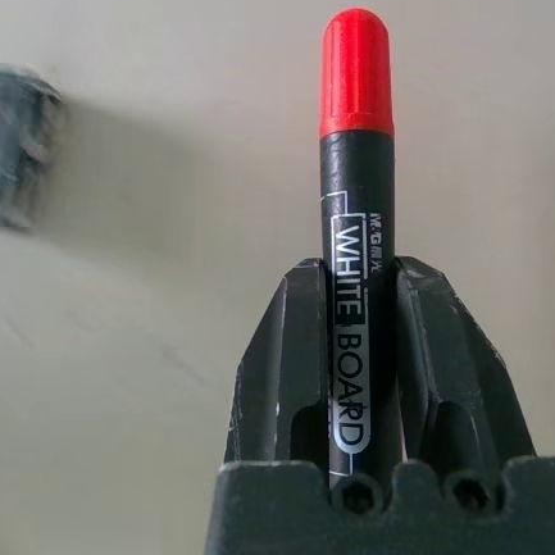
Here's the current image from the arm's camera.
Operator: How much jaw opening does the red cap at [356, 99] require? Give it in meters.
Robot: 0.015m
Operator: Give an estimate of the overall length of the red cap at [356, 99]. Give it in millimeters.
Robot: 27mm
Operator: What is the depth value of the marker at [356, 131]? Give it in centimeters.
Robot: 10.9cm
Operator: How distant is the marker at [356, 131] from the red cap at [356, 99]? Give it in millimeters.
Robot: 7mm
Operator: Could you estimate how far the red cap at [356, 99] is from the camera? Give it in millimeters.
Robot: 110mm
